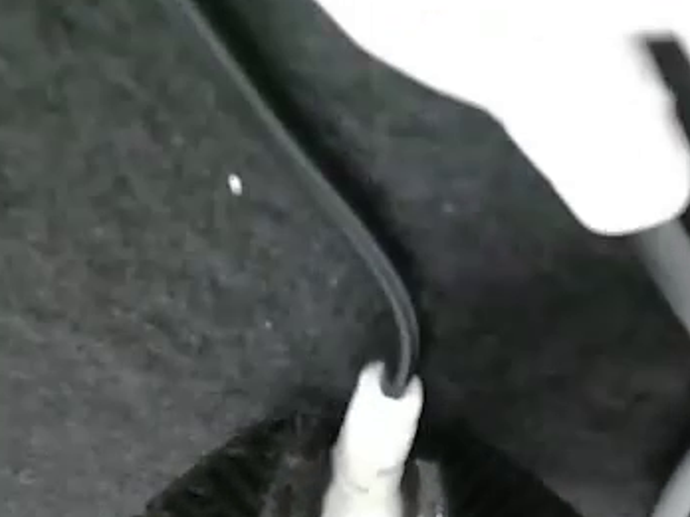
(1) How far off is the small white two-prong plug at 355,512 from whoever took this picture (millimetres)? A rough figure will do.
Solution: Roughly 113 mm
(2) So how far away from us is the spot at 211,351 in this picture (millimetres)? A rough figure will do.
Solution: Roughly 107 mm
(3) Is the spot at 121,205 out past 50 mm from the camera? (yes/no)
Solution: Yes
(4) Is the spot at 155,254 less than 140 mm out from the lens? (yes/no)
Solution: Yes
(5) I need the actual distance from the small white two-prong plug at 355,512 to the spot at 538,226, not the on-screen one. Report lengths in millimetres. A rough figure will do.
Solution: Roughly 51 mm
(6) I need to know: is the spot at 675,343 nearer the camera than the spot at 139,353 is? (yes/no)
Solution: Yes
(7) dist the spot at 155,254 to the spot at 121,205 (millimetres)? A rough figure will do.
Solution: Roughly 7 mm
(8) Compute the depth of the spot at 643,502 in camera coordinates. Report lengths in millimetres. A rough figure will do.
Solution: Roughly 116 mm
